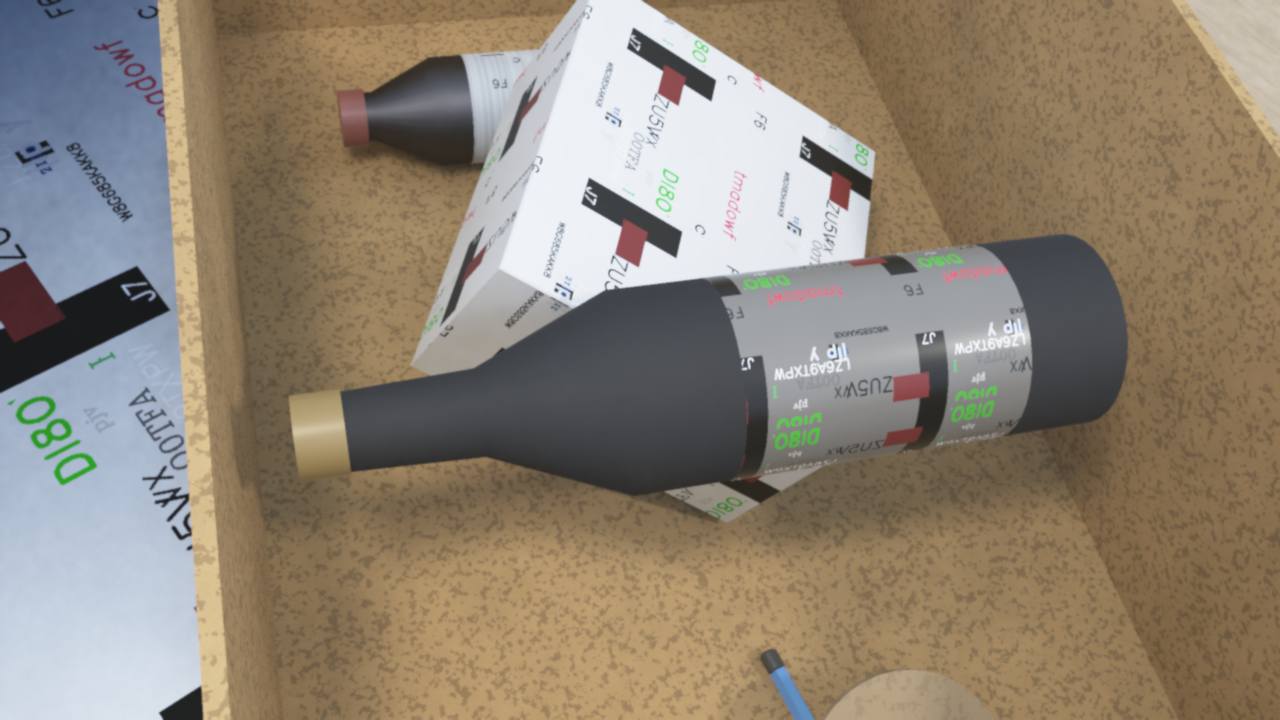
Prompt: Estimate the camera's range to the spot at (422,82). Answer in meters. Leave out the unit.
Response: 0.666

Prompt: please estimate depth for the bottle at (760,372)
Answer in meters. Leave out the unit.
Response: 0.439

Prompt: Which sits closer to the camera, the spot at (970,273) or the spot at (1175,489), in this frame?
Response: spot at (970,273)

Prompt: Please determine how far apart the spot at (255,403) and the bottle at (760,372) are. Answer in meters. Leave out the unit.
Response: 0.281

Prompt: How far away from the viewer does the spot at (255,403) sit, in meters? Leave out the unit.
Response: 0.607

